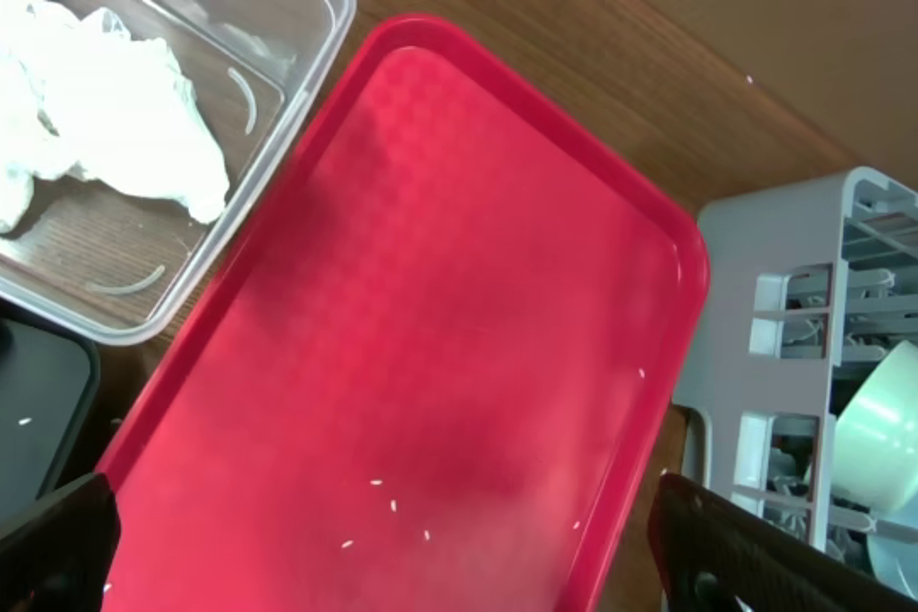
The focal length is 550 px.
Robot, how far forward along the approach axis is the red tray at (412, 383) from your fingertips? Close to 20.7 centimetres.
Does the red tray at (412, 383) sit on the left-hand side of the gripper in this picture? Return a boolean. false
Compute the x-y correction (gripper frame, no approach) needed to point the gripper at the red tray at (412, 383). Shift 1.4 centimetres to the right and 11.5 centimetres down.
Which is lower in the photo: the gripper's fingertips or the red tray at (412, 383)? The gripper's fingertips are lower in the photo.
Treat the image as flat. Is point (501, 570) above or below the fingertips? In the image, point (501, 570) is below the fingertips.
